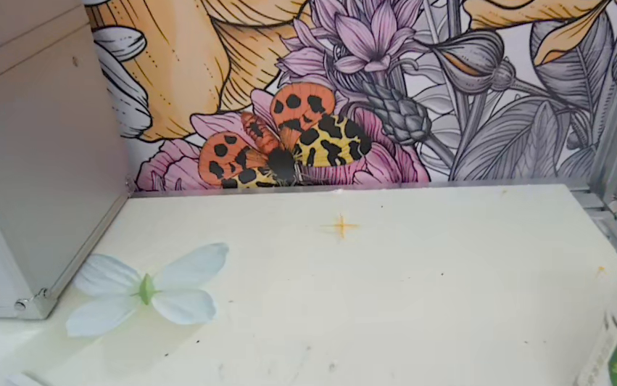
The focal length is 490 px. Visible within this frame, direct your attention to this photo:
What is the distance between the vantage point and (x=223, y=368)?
0.297m

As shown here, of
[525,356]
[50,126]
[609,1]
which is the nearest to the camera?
[525,356]

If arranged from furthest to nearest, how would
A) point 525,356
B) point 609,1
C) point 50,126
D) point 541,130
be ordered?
1. point 541,130
2. point 609,1
3. point 50,126
4. point 525,356

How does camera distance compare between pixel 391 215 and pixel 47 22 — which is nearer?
pixel 47 22

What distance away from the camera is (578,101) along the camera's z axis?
0.460m

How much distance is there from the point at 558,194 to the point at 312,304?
287 millimetres

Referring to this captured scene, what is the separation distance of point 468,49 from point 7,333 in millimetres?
405

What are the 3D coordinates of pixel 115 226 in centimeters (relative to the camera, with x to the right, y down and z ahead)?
(-16.2, 3.1, 44.3)

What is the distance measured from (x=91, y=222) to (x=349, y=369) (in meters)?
0.242

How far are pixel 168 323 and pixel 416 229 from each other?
0.214 metres

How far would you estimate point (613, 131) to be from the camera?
45.5cm

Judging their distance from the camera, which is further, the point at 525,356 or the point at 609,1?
the point at 609,1

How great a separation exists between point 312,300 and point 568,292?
19.8 centimetres

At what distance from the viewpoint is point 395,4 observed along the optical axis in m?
0.428

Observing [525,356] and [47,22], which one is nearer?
[525,356]

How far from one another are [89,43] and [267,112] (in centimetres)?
14.5

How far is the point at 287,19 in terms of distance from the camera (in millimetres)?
437

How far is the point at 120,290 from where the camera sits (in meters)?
0.364

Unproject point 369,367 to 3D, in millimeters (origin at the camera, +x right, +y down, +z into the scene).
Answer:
(39, 104, 294)

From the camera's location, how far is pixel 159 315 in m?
0.339

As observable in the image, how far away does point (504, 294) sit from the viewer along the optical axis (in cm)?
34.8

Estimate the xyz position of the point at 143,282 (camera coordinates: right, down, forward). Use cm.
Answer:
(-12.0, 6.5, 37.3)

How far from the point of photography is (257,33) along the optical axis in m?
0.443
